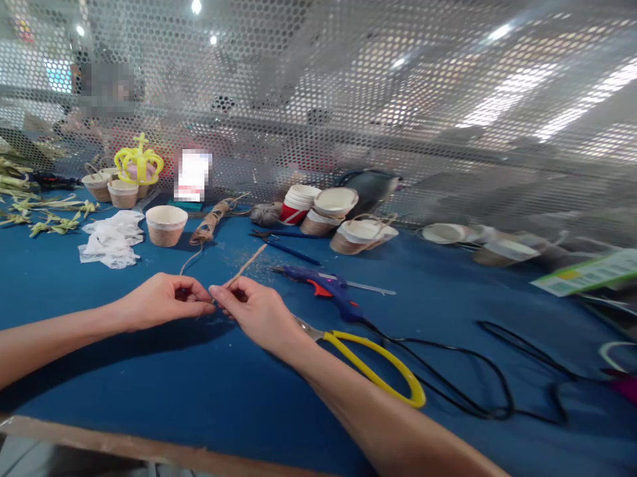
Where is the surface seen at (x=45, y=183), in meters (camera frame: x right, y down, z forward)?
(-0.626, -0.194, 0.280)

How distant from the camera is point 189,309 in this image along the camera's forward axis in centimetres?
19.0

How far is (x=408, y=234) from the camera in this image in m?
0.795

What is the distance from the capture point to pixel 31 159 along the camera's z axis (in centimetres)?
29.4

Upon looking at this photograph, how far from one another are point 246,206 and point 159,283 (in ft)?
1.427

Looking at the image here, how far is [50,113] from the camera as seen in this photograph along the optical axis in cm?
28.7

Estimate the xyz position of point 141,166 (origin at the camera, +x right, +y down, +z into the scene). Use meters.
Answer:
(-0.327, -0.208, 0.335)

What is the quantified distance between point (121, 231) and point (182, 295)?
0.211 metres

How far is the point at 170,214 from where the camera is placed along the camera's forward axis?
29.8 cm

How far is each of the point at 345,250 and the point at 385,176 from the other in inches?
8.54

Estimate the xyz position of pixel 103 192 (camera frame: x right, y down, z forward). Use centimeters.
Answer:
(-43.6, -14.2, 32.0)

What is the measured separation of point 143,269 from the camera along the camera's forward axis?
0.850 feet

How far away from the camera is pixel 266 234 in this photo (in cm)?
50.2

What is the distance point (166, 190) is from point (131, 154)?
0.166m

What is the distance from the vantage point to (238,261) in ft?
1.248

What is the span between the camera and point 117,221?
278 millimetres

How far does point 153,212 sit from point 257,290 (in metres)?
0.238

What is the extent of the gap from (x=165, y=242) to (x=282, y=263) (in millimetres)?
227

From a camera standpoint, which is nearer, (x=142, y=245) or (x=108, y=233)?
(x=108, y=233)
